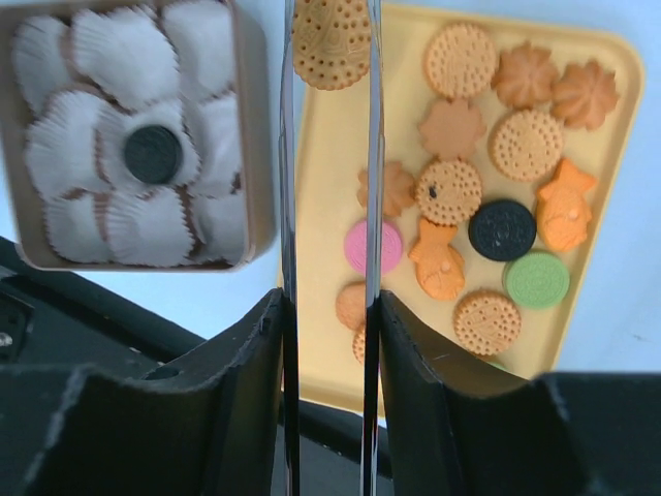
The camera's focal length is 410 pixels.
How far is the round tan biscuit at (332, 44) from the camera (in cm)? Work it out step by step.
Physical size ≈ 3.8 cm
Edge pixels: (293, 44), (370, 44)
Size in pixels = 370 - 293 = 77 px
Distance = focal length · physical size / size in pixels = 410 · 3.8 / 77 = 20.2 cm
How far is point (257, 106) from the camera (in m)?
0.279
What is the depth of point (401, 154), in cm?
29.7
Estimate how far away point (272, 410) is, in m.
0.108
